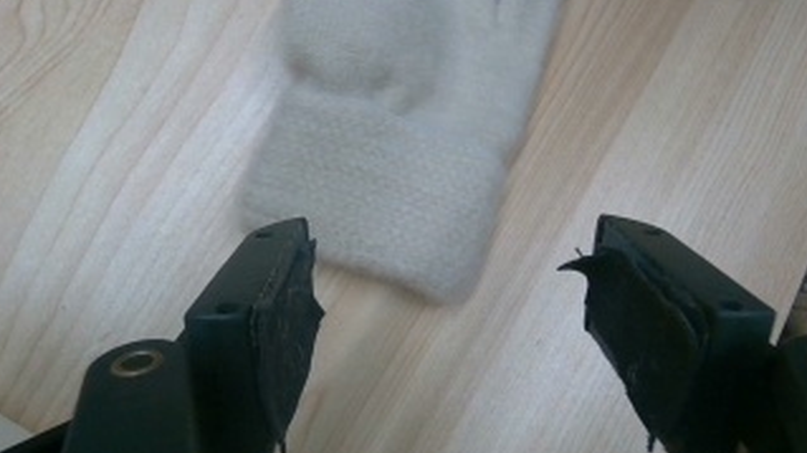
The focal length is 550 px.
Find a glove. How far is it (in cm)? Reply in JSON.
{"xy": [416, 39], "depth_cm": 17.2}
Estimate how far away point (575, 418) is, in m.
0.173
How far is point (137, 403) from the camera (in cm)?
6.6
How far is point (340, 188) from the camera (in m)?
0.165
